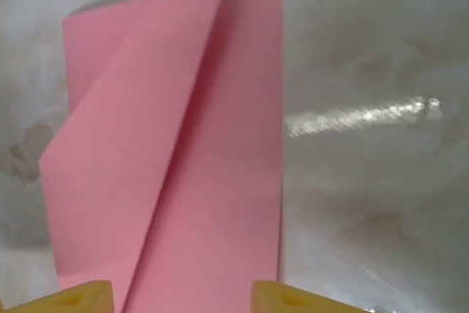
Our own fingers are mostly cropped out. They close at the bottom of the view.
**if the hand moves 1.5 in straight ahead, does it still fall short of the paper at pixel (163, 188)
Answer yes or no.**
Yes

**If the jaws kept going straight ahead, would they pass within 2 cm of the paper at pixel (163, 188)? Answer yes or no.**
Yes

